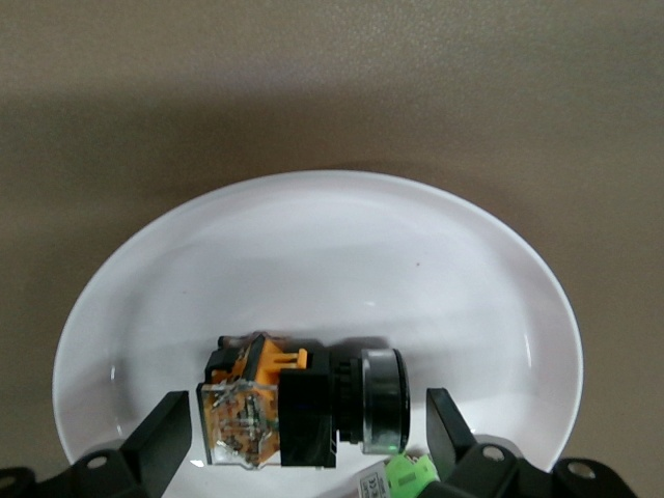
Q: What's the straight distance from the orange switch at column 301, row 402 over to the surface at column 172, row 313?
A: 56 mm.
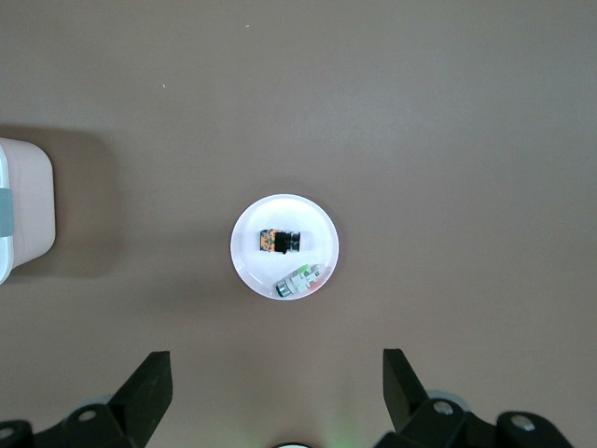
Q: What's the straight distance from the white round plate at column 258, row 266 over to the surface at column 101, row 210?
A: 292 mm.
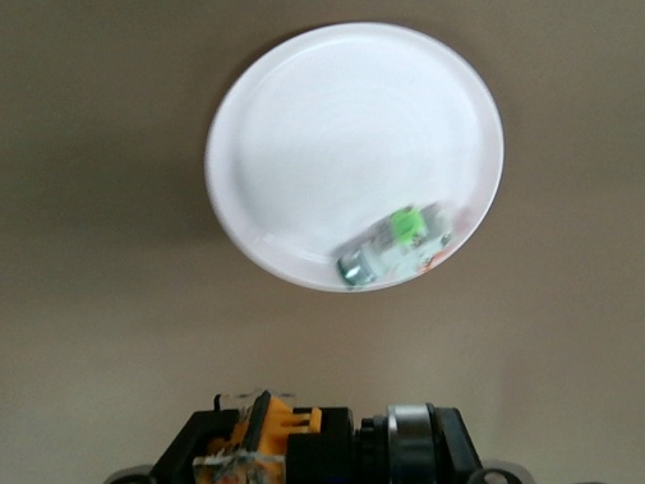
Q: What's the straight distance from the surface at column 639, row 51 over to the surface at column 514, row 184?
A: 108 mm.
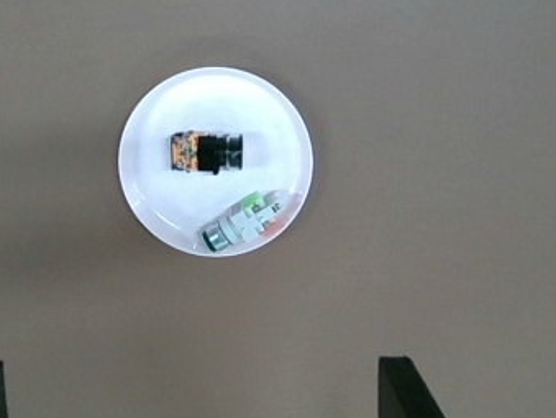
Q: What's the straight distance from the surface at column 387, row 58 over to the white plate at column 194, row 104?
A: 189 mm.
